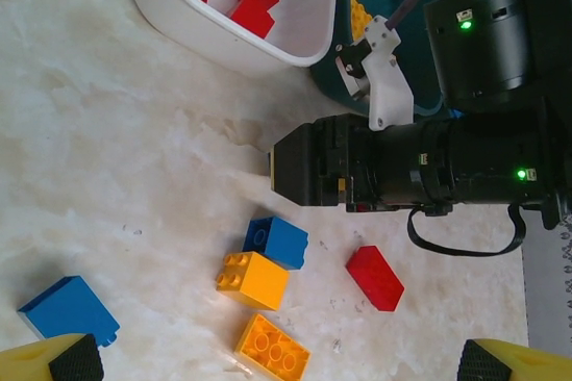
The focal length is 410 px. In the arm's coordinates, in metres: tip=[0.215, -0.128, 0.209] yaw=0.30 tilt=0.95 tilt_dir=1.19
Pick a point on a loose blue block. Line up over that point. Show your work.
Loose blue block: pixel (68, 311)
Where the gripper would land: (71, 324)
Gap right in the image: about -0.002 m
Gap up in the image: about 0.007 m
Image right, in the arm's axes = (cos(yaw), sin(yaw)) = (cos(0.30), sin(0.30)) = (0.955, 0.296)
Image up, in the arm's axes = (-sin(yaw), cos(yaw)) = (-0.296, 0.955)
Move = gap right * image right + gap up * image up = -0.002 * (0.955, 0.296) + 0.007 * (-0.296, 0.955) = (-0.004, 0.006) m
Goal = tip + move = (0.215, -0.128) + (-0.004, 0.006) = (0.211, -0.122) m
Length of the move = sqrt((-0.004)^2 + 0.006^2) = 0.007 m
Lined up before moving (within 0.02 m)? 0.007 < 0.02, so yes
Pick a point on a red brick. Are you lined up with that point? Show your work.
Red brick: pixel (374, 278)
Where the gripper would land: (71, 324)
Gap right in the image: about 0.272 m
Gap up in the image: about 0.037 m
Image right, in the arm's axes = (cos(yaw), sin(yaw)) = (cos(0.30), sin(0.30)) = (0.955, 0.296)
Image up, in the arm's axes = (-sin(yaw), cos(yaw)) = (-0.296, 0.955)
Move = gap right * image right + gap up * image up = 0.272 * (0.955, 0.296) + 0.037 * (-0.296, 0.955) = (0.249, 0.116) m
Goal = tip + move = (0.215, -0.128) + (0.249, 0.116) = (0.464, -0.012) m
Length of the move = sqrt(0.249^2 + 0.116^2) = 0.275 m
Lined up (within 0.02 m)? 0.275 >= 0.02, so no
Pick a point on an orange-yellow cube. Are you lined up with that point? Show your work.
Orange-yellow cube: pixel (253, 280)
Where the gripper would land: (71, 324)
Gap right in the image: about 0.119 m
Gap up in the image: about 0.028 m
Image right, in the arm's axes = (cos(yaw), sin(yaw)) = (cos(0.30), sin(0.30)) = (0.955, 0.296)
Image up, in the arm's axes = (-sin(yaw), cos(yaw)) = (-0.296, 0.955)
Move = gap right * image right + gap up * image up = 0.119 * (0.955, 0.296) + 0.028 * (-0.296, 0.955) = (0.105, 0.062) m
Goal = tip + move = (0.215, -0.128) + (0.105, 0.062) = (0.320, -0.066) m
Length of the move = sqrt(0.105^2 + 0.062^2) = 0.122 m
Lined up (within 0.02 m)? 0.122 >= 0.02, so no
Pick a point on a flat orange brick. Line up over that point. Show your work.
Flat orange brick: pixel (274, 350)
Where the gripper would land: (71, 324)
Gap right in the image: about 0.150 m
Gap up in the image: about -0.022 m
Image right, in the arm's axes = (cos(yaw), sin(yaw)) = (cos(0.30), sin(0.30)) = (0.955, 0.296)
Image up, in the arm's axes = (-sin(yaw), cos(yaw)) = (-0.296, 0.955)
Move = gap right * image right + gap up * image up = 0.150 * (0.955, 0.296) + (-0.022) * (-0.296, 0.955) = (0.150, 0.023) m
Goal = tip + move = (0.215, -0.128) + (0.150, 0.023) = (0.365, -0.105) m
Length of the move = sqrt(0.150^2 + 0.023^2) = 0.152 m
Lined up before moving (within 0.02 m)? 0.152 >= 0.02, so no
